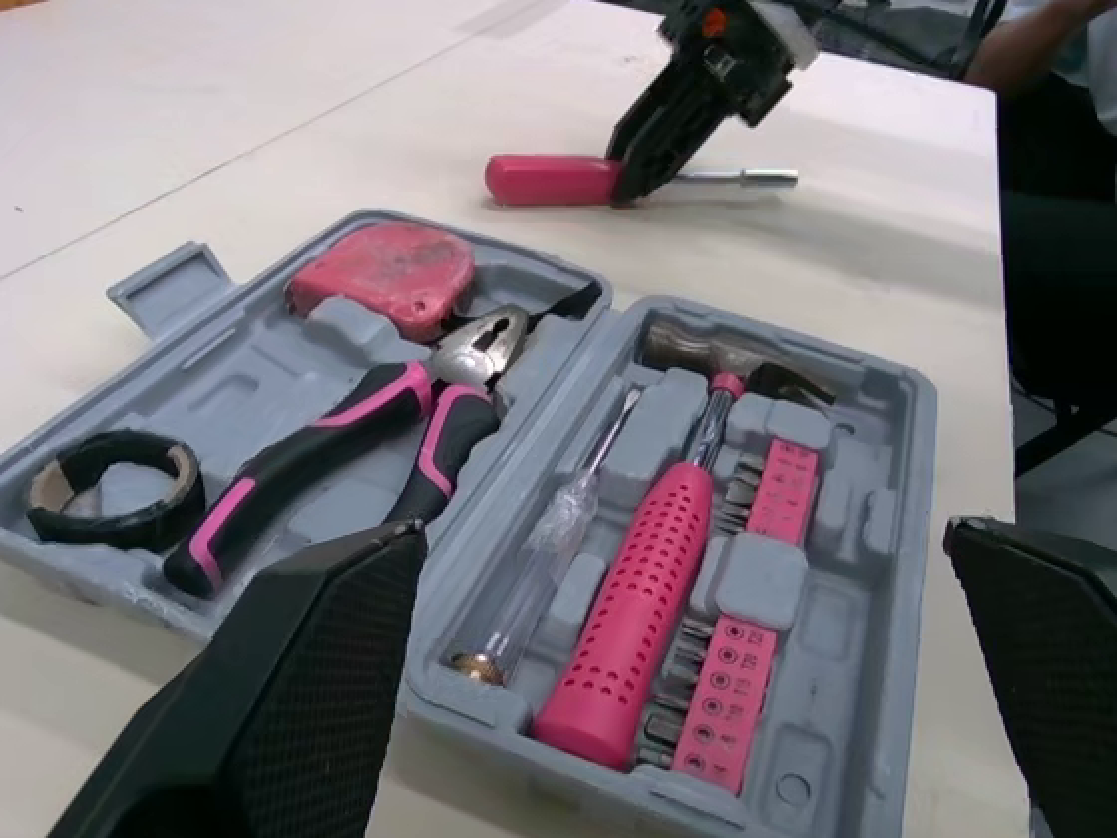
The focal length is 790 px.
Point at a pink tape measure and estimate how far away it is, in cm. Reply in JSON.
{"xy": [381, 280], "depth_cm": 29.4}
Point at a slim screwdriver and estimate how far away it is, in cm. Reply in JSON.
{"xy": [563, 525], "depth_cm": 22.6}
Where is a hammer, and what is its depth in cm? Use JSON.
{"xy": [651, 601], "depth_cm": 20.7}
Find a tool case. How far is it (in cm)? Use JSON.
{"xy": [814, 769], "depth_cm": 18.7}
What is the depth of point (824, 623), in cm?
22.0
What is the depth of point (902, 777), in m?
0.178
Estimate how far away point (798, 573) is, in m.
0.219
